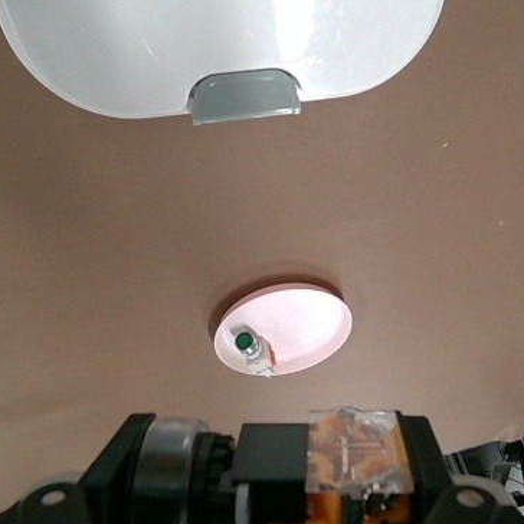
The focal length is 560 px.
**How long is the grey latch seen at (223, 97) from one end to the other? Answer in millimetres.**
61 mm

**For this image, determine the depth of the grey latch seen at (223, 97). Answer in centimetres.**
31.9 cm

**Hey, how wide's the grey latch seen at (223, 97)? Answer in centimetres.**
2.6 cm

